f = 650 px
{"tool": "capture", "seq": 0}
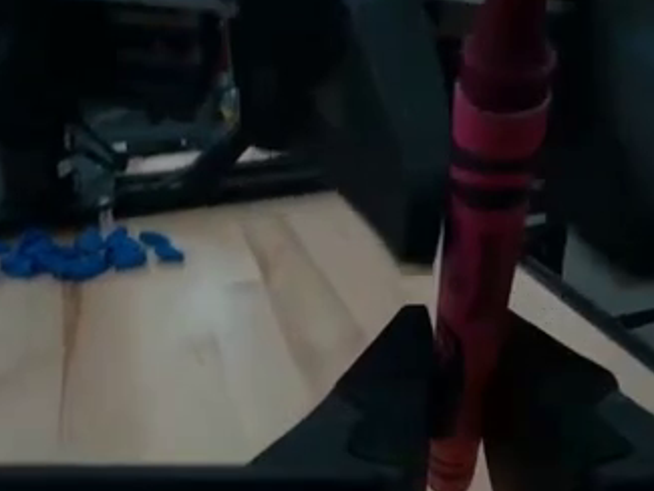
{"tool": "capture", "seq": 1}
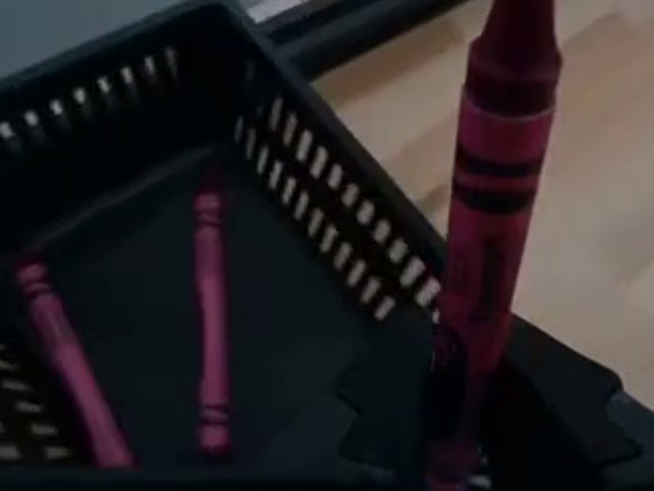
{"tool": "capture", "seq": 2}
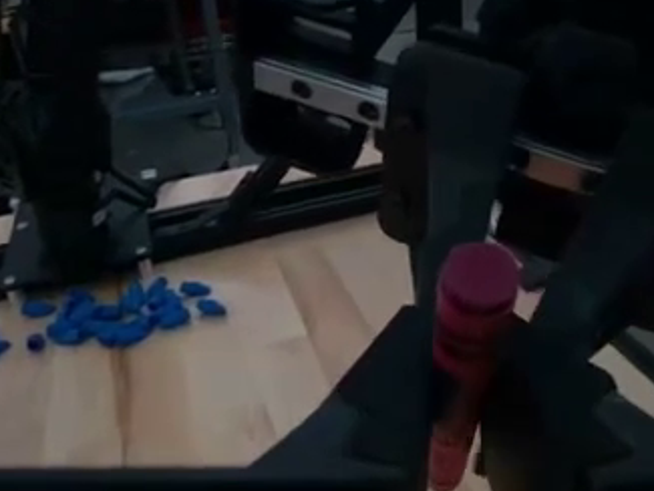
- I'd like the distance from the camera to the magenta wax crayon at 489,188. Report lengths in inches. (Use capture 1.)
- 2.7 in
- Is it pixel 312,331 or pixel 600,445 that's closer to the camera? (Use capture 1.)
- Pixel 600,445
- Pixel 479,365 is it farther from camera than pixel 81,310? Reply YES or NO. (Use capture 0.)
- NO
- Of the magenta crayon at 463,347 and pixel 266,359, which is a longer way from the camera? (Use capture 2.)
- Pixel 266,359
